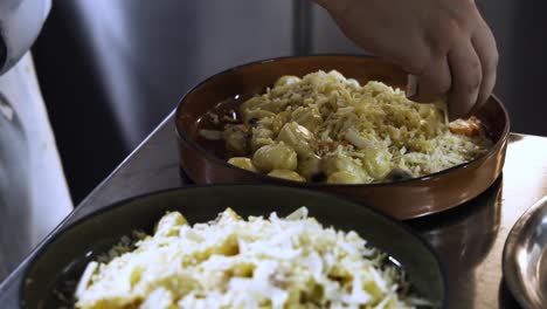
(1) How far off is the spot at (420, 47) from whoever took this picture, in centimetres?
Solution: Around 78.0 centimetres.
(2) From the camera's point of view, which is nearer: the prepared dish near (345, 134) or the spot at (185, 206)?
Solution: That's the spot at (185, 206).
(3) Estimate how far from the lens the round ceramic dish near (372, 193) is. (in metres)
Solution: Roughly 0.731 metres.
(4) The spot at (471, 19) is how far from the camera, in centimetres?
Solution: That's 78.5 centimetres.
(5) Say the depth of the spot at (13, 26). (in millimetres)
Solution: About 935 millimetres from the camera.
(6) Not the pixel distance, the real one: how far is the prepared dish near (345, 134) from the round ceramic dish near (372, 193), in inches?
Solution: Estimated: 4.2 inches.
